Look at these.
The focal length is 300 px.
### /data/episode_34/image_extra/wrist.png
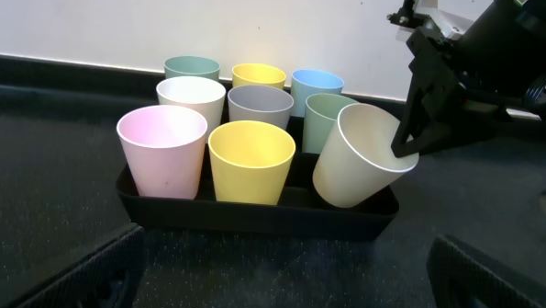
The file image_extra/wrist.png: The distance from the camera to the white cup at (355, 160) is 25 centimeters.
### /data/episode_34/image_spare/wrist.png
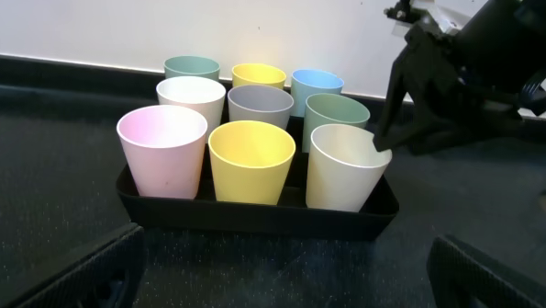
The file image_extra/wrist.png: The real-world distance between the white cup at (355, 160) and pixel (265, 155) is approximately 10 centimeters.
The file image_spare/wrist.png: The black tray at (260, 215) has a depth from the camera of 28 centimeters.
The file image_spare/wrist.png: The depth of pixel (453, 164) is 47 centimeters.
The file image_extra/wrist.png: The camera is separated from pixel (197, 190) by 32 centimeters.
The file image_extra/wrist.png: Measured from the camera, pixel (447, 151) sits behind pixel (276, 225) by 22 centimeters.
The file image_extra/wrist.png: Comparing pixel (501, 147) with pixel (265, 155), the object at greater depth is pixel (501, 147).
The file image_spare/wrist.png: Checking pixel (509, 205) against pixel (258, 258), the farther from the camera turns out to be pixel (509, 205).
